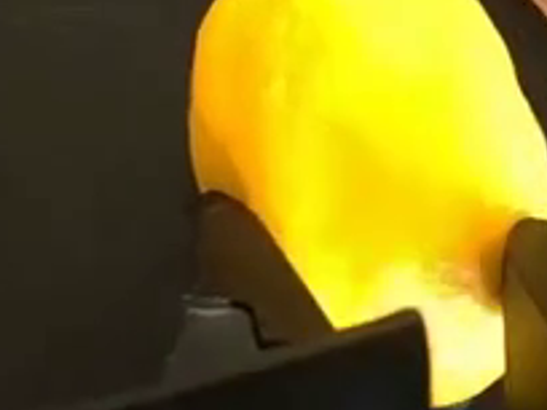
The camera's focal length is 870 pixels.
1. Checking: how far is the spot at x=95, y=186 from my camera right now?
16.4 cm.
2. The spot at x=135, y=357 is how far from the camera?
16.1 cm.
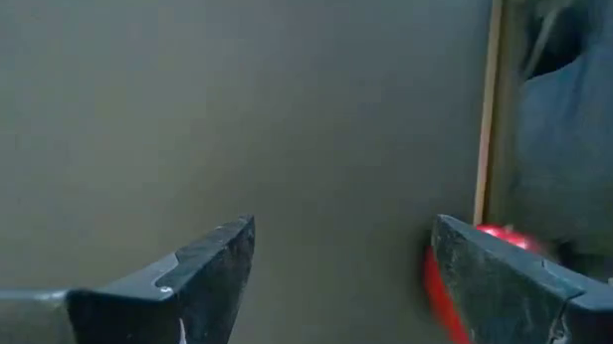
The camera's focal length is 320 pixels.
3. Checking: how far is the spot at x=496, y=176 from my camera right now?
27.1 cm.
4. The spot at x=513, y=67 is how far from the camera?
27.1 cm.
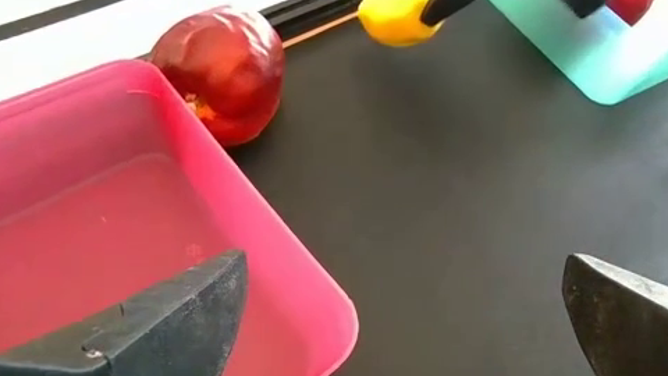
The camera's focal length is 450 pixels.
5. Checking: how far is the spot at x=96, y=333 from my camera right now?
6.9 cm.
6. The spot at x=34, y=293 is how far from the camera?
22.5 cm.
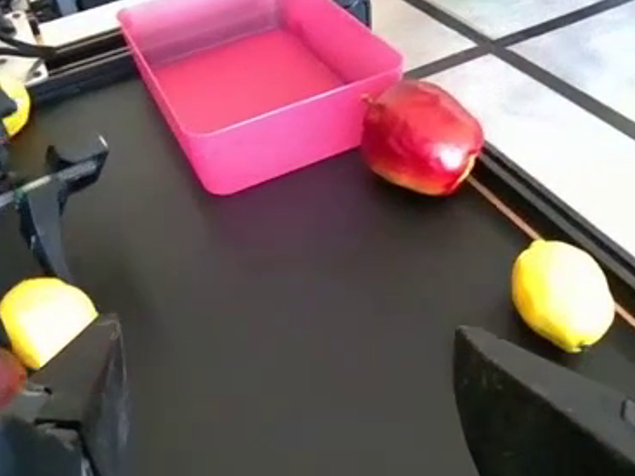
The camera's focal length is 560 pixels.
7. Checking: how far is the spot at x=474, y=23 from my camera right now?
236.4 cm.
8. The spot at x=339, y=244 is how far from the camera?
41.3 cm.
